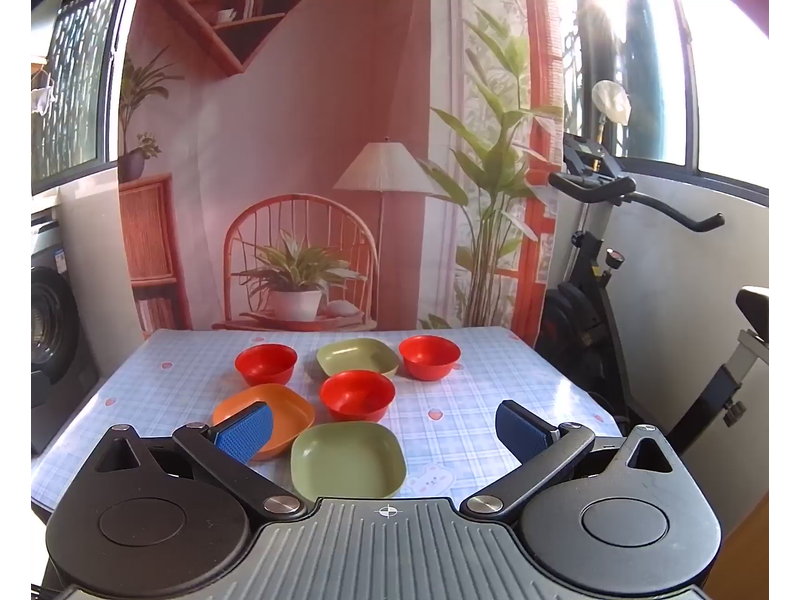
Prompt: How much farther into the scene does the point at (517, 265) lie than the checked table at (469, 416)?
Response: Around 36.3 centimeters, I think.

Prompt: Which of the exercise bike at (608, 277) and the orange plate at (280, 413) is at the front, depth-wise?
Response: Pretty sure it's the orange plate.

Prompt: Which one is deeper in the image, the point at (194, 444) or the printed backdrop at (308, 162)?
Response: the printed backdrop at (308, 162)

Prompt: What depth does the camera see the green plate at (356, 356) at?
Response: 71.4 centimeters from the camera.

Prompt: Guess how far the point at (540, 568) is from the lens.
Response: 4.0 centimeters.

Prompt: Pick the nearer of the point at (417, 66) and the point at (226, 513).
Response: It's the point at (226, 513).

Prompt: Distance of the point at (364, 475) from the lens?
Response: 42.7 centimeters or so.

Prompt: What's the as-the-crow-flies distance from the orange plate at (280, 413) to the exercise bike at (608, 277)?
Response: The distance is about 89.2 centimeters.

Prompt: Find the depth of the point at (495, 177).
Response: Estimated at 81.5 centimeters.

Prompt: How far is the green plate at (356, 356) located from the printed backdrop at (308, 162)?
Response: That's roughly 47.6 centimeters.

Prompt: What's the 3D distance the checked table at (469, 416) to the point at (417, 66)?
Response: That's roughly 79.5 centimeters.

